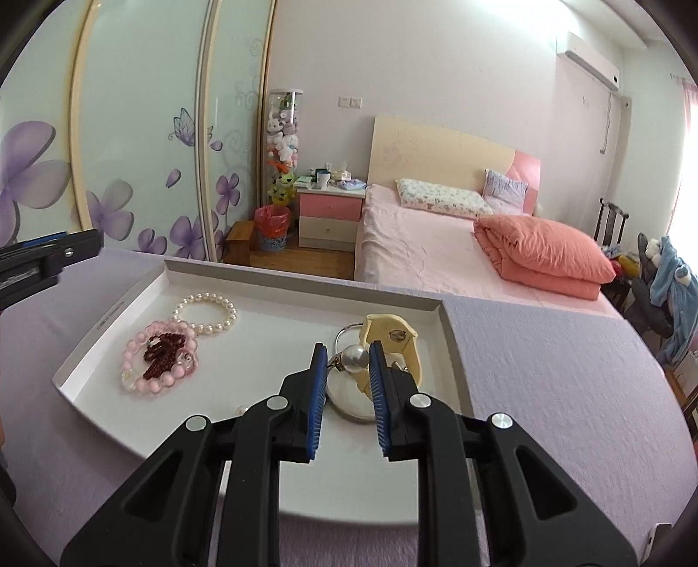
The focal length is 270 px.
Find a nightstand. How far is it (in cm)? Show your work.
Location: (330, 213)
Endpoints: (326, 249), (331, 186)
Size in pixels = √((331 − 326)² + (249 − 186)²) = 63 px
Physical size ≈ 46.1 cm
Distance from the camera = focal length × physical size / size in pixels = 270 × 46.1 / 63 = 197.6 cm
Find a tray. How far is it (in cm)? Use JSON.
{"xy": [284, 313], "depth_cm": 26.7}
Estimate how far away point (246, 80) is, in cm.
135.2
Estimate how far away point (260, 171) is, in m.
2.020
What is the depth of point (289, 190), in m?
1.891
